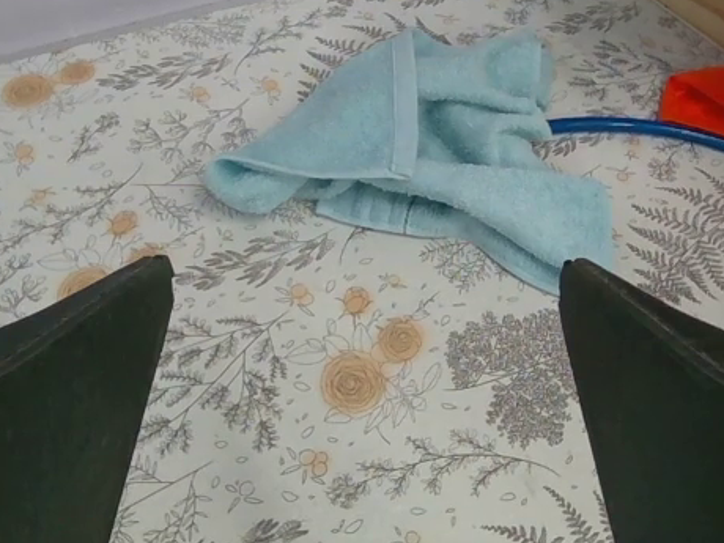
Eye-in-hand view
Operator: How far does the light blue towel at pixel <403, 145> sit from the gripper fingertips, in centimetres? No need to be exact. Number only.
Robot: 32
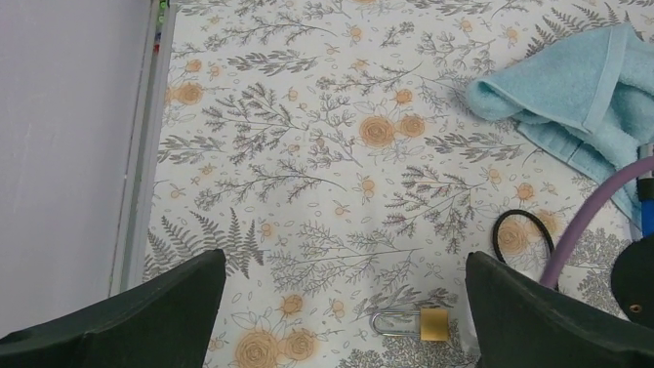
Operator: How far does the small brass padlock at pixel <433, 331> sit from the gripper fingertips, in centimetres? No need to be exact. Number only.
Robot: 28
